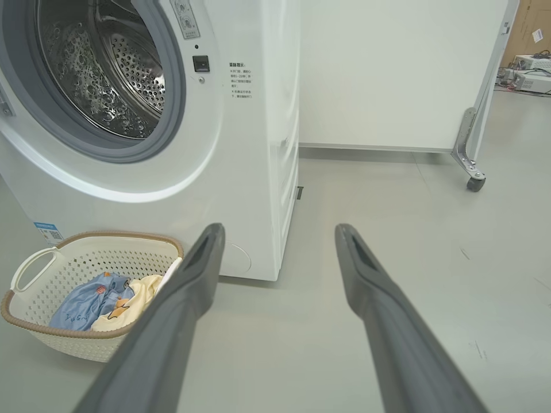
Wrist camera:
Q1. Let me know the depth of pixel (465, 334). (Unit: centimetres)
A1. Roughly 52.8 centimetres.

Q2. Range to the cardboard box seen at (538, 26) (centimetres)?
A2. The camera is 232.3 centimetres from the cardboard box seen at (538, 26).

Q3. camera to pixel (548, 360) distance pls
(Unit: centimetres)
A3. About 47.6 centimetres from the camera.

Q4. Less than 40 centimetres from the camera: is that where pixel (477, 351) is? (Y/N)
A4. N

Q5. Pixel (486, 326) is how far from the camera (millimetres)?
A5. It's about 541 millimetres away.

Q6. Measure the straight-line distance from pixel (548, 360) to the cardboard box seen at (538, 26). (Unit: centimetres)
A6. Straight line: 303.7 centimetres.

